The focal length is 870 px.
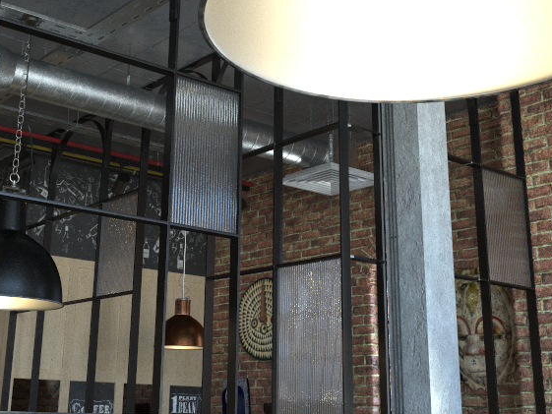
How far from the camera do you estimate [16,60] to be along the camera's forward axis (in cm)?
414

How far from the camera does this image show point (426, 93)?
4.08 ft

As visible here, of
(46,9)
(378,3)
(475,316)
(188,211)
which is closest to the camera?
(378,3)

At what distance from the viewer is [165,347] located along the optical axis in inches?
235

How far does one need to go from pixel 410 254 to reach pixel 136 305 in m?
1.80

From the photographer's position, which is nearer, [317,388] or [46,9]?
[317,388]

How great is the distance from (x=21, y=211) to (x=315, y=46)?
278 cm

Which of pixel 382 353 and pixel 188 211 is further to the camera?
pixel 382 353

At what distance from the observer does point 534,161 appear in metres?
4.74

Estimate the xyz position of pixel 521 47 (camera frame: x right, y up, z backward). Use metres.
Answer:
(0.34, 0.22, -1.20)

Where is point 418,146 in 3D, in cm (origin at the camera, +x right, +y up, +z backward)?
(62, 27, -383)

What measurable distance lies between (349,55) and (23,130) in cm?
516

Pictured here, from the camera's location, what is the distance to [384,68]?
1.25 m

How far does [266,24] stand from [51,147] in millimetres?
4932

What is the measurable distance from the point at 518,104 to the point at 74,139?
3125 mm

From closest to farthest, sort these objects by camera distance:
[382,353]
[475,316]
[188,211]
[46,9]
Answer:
[188,211]
[382,353]
[46,9]
[475,316]

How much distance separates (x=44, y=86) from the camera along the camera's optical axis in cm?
424

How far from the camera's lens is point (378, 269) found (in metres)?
3.90

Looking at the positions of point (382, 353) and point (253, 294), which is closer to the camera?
point (382, 353)

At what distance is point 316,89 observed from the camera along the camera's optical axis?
1220mm

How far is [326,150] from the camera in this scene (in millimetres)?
5491

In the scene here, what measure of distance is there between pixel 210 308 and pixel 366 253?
1913mm

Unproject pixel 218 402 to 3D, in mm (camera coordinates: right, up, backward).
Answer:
(-450, -1539, -6991)
